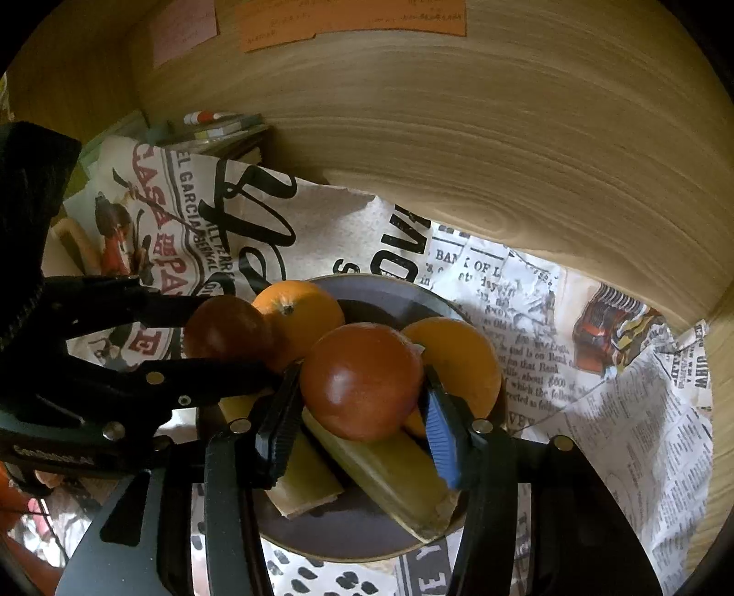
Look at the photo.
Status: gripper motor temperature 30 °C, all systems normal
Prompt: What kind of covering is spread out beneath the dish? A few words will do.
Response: A newspaper-print covering

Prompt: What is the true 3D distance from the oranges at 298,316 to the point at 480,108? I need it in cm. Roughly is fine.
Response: 19 centimeters

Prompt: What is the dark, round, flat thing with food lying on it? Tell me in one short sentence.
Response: It is a dark plate.

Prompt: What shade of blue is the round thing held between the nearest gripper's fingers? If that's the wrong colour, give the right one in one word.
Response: Red

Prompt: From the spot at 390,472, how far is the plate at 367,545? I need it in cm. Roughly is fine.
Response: 5 centimeters

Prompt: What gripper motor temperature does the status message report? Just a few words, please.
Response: 30 °C

